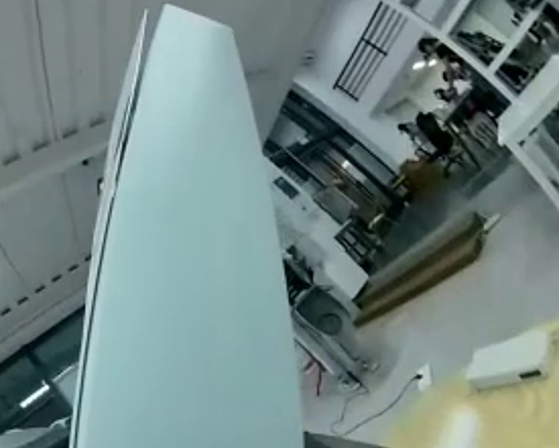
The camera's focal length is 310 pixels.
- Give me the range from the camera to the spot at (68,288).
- 3.14 m
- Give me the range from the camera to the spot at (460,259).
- 2.99 m
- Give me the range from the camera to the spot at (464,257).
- 2.97 m
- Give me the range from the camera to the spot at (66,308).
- 3.11 m
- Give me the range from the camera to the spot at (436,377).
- 1.97 m
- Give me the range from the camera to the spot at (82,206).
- 2.71 m
